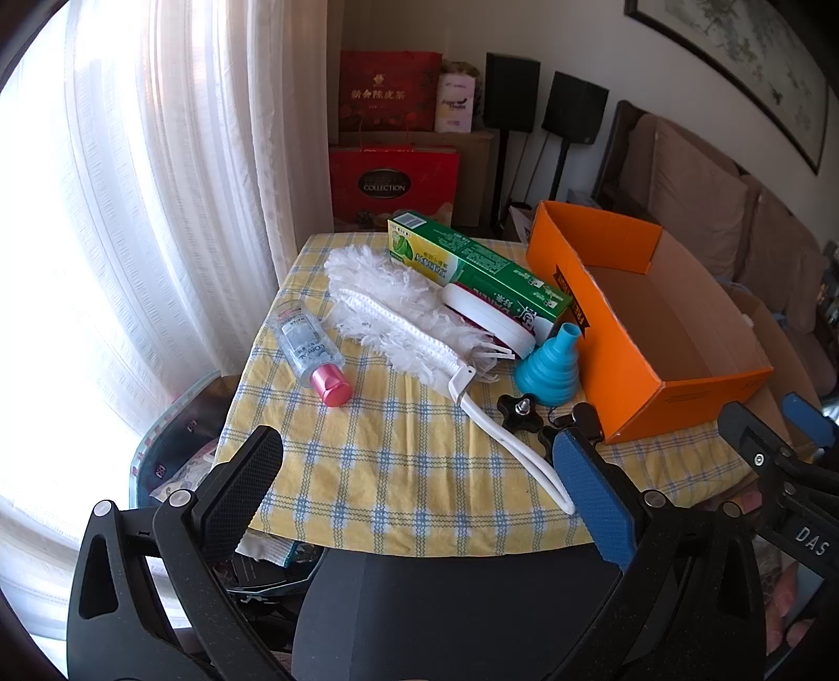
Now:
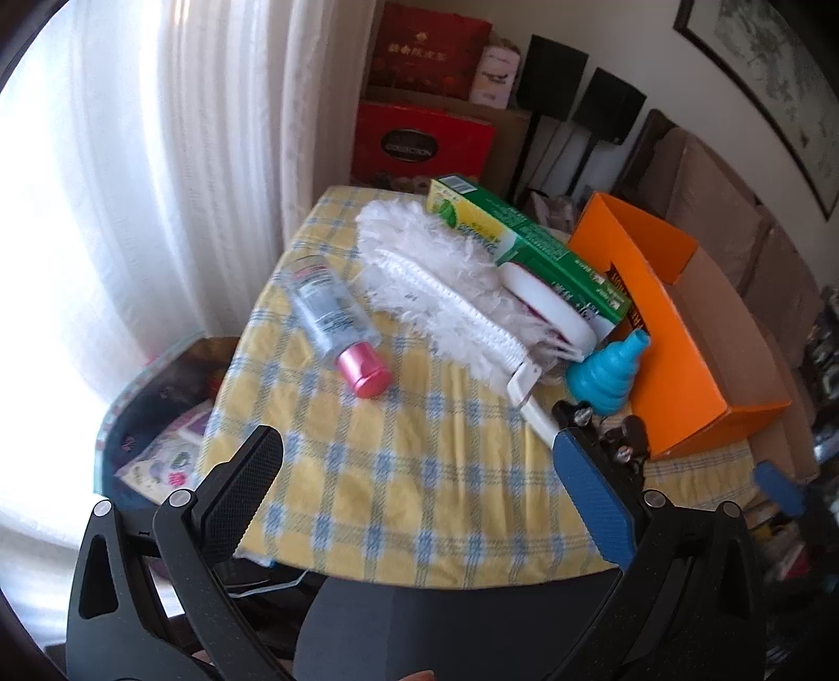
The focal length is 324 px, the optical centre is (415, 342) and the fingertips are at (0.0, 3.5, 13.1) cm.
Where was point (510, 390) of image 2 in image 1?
[450, 390]
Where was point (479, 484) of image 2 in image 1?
[426, 468]
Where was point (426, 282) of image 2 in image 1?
[378, 310]
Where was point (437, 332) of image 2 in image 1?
[389, 350]
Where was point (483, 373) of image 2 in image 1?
[428, 378]
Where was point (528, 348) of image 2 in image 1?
[463, 353]
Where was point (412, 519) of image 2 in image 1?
[369, 497]
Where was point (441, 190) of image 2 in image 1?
[396, 229]
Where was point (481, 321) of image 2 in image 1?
[420, 337]
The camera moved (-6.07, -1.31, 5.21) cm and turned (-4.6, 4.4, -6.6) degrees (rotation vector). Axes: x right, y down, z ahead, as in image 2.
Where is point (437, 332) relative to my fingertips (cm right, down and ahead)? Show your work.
In image 1: (389, 350)
Lens distortion: small
Without the rotation = (389, 350) rotated by (4.6, -4.4, 6.6) degrees = (364, 319)
Disparity in x = 364 - 437 = -73 px
Pixels from centre = 364 - 415 = -51 px
Depth = (focal length * move right - pixels from centre * move ahead) / disparity = (324 * (-6.07) - (-51) * 5.21) / (-73) = (-1966.68 - (-265.71)) / (-73) = -1700.97 / (-73) = 23.3 cm
Right of the camera = (x - centre x) * depth / focal length = (437 - 415) * 23.3 / 324 = 1.6 cm
Down from the camera = (y - centre y) * depth / focal length = (332 - 342) * 23.3 / 324 = -0.7 cm
Offset = (right, down, depth) - fingertips = (1.6, -0.7, 23.3) - (0.0, 3.5, 13.1) = (1.6, -4.2, 10.2) cm
If I closed now, would that point be between the fingertips? no
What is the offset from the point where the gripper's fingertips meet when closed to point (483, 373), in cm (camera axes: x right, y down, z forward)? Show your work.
In image 1: (428, 378)
Lens distortion: small
Without the rotation = (428, 378) rotated by (4.6, -4.4, 6.6) degrees = (400, 352)
Disparity in x = 400 - 483 = -83 px
Pixels from centre = 400 - 415 = -15 px
Depth = (focal length * move right - pixels from centre * move ahead) / disparity = (324 * (-6.07) - (-15) * 5.21) / (-83) = (-1966.68 - (-78.15)) / (-83) = -1888.53 / (-83) = 22.8 cm
Right of the camera = (x - centre x) * depth / focal length = (483 - 415) * 22.8 / 324 = 4.8 cm
Down from the camera = (y - centre y) * depth / focal length = (373 - 342) * 22.8 / 324 = 2.2 cm
Offset = (right, down, depth) - fingertips = (4.8, 2.2, 22.8) - (0.0, 3.5, 13.1) = (4.8, -1.3, 9.7) cm
If I closed now, would that point be between the fingertips? no
